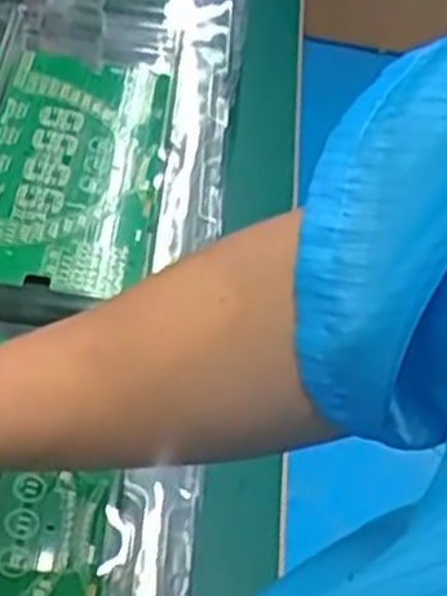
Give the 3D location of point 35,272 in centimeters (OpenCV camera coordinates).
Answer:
(-11.0, -1.5, 55.7)

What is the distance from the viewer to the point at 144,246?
1.969 feet

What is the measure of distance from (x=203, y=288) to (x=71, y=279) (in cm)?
22.4

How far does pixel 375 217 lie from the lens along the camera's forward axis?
1.066ft

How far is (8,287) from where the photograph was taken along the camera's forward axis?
546 millimetres

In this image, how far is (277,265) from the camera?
1.123ft

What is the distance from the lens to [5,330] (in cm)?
54.2

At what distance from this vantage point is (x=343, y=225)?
331 mm

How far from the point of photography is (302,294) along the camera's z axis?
33.6 cm

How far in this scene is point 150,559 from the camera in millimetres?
465

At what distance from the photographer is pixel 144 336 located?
35.5 cm

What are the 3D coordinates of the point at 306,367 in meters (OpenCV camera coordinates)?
(0.029, 0.025, 0.341)

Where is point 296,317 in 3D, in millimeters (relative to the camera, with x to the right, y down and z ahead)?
(25, 7, 340)

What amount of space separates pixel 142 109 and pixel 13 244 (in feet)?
0.542
